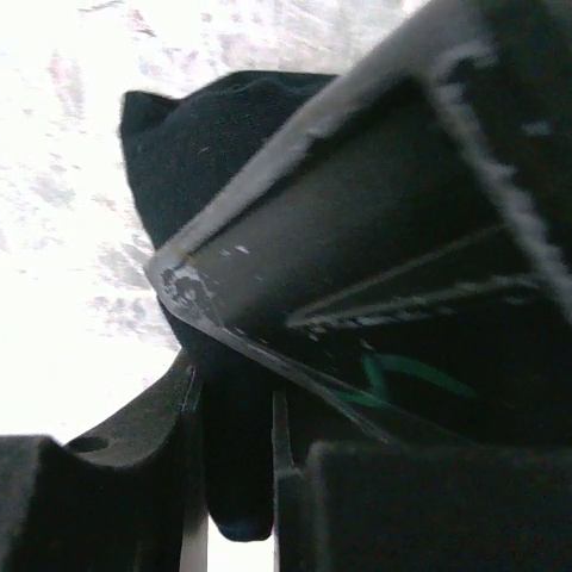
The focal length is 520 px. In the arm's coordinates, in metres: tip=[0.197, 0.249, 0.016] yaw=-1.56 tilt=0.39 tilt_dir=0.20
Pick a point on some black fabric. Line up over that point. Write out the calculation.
Black fabric: at (192, 137)
Going straight down, the gripper lands at: (251, 327)
Offset right in the image: about -0.006 m
Offset up in the image: about 0.065 m
Image right, in the arm's axes = (cos(yaw), sin(yaw)) = (cos(-1.56), sin(-1.56)) = (0.011, -1.000)
Image up, in the arm's axes = (-sin(yaw), cos(yaw)) = (1.000, 0.011)
Move = offset right * image right + offset up * image up = -0.006 * (0.011, -1.000) + 0.065 * (1.000, 0.011) = (0.065, 0.007) m
Target = tip + move = (0.197, 0.249) + (0.065, 0.007) = (0.262, 0.256) m
Length of the move = sqrt(0.065^2 + 0.007^2) = 0.065 m
Lined up already (within 0.02 m)? 0.065 >= 0.02, so no
